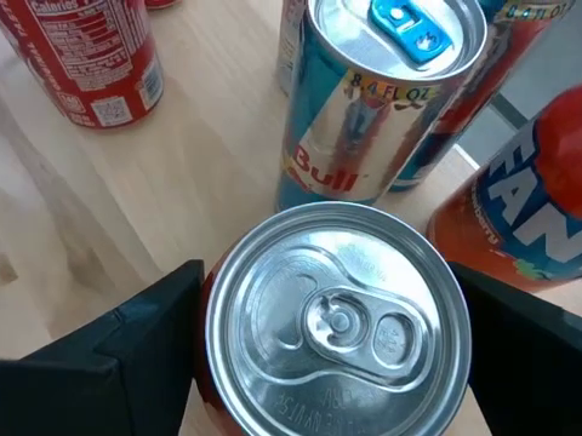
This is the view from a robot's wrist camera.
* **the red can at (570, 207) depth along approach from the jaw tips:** 2.7 cm.
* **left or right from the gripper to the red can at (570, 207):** Right.
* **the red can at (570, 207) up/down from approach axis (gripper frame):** Up by 1.3 cm.
